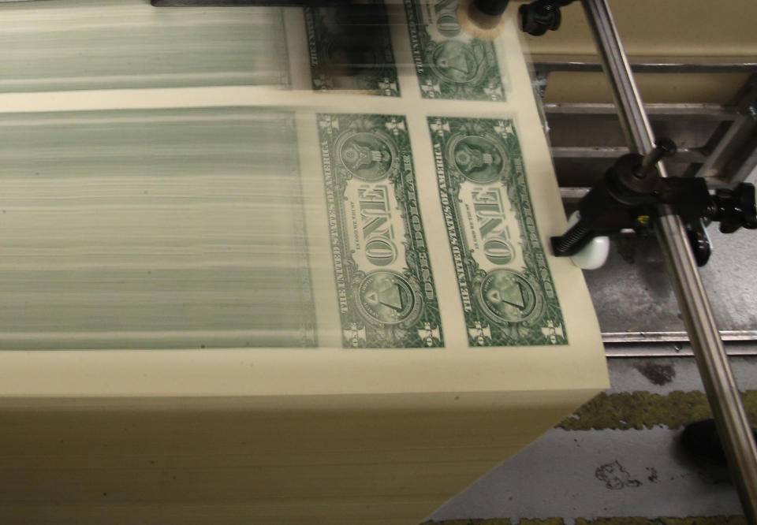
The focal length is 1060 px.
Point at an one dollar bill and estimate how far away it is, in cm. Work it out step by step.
Position in the image: (378, 234)
Edges: (356, 116), (397, 346)
Size in pixels = √((397 − 356)² + (346 − 116)²) = 234 px
True size ≈ 14.3 cm
Depth = focal length × true size / size in pixels = 1060 × 14.3 / 234 = 64.8 cm
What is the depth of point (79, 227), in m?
0.632
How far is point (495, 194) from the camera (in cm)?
67.3
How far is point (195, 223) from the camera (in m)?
0.638
